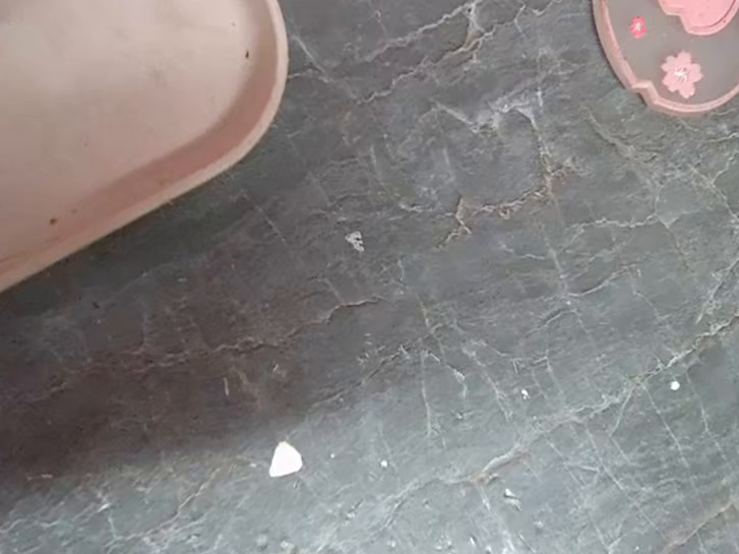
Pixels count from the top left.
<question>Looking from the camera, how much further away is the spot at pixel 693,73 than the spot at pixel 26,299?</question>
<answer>That's about 2 in.</answer>
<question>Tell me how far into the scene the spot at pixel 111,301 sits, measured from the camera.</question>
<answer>Around 7 in.</answer>
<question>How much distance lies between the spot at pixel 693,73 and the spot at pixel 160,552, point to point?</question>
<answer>It's about 8 in.</answer>
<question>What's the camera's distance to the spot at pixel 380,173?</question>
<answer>About 8 in.</answer>
